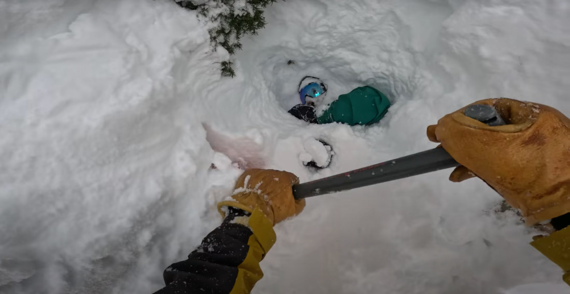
Straight-line distance, the tan work glove at 266,194 to the shovel at 395,164 (meters)? Leave out the unit. 0.252
Looking at this photo, what's the depth of the point at 14,144 (meters)? Leave out the unit. 0.572
How much distance separates the camera from the shovel (meters)? Leave out the unit. 0.553
The point at 41,213 or the tan work glove at 266,194: which one is farther away from the camera? tan work glove at 266,194
Of the two, the point at 82,27 and the point at 422,48, which is closest to the camera? point at 82,27
I'd like to know the distance between the point at 41,213 and the point at 422,48. I need it in meters. Leave out the unit. 0.793
